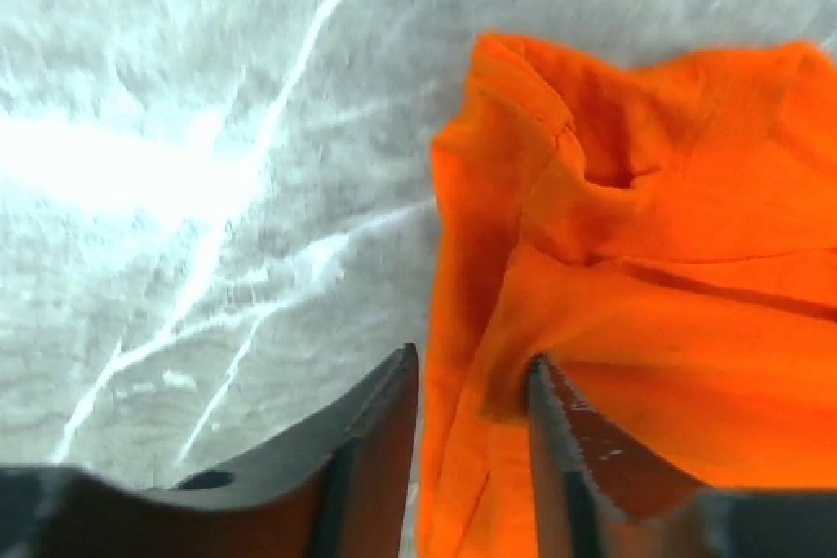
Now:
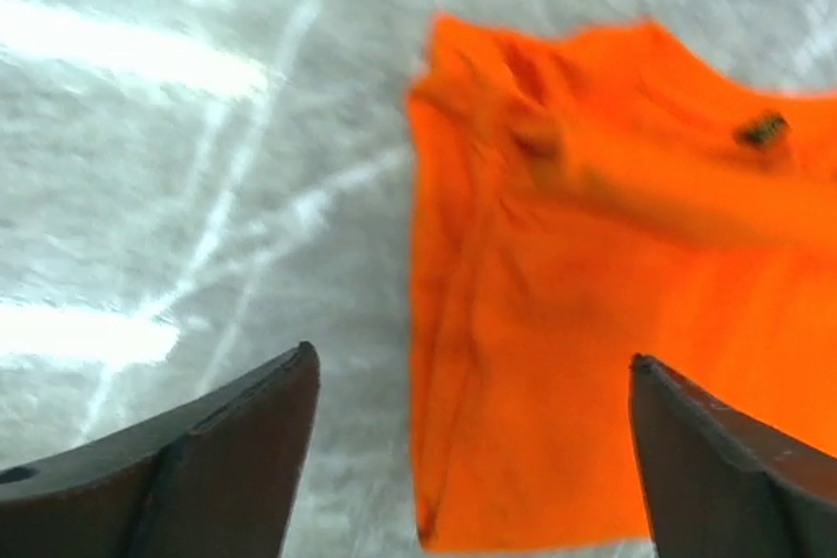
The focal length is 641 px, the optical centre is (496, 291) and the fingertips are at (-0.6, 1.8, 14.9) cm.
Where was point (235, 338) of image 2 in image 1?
[226, 398]
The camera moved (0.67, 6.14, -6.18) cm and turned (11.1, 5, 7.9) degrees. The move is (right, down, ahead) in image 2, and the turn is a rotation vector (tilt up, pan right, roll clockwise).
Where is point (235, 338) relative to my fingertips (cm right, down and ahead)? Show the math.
Same point in image 1: (226, 398)
Lens distortion: small
Corrected for the turn = (226, 398) rotated by (-11.1, -5, -7.9) degrees = (167, 584)
Parallax in y = 584 − 338 = 246 px
Pixels from centre = 584 − 291 = 293 px
Depth = (focal length × move down − pixels from centre × move ahead) ÷ parallax = (641 × 6.14 − 293 × (-6.18)) ÷ 246 = (3935.74 − (-1810.74)) ÷ 246 = 5746.48 ÷ 246 = 23.4 cm
Right of the camera = (x − centre x) × depth ÷ focal length = (235 − 496) × 23.4 ÷ 641 = -9.5 cm
Down from the camera = (y − centre y) × depth ÷ focal length = (338 − 291) × 23.4 ÷ 641 = 1.7 cm
From the fingertips = (right, down, depth) − fingertips = (-9.5, 1.7, 23.4) − (-0.6, 1.8, 14.9) = (-8.9, -0.1, 8.5) cm
Between the fingers? no
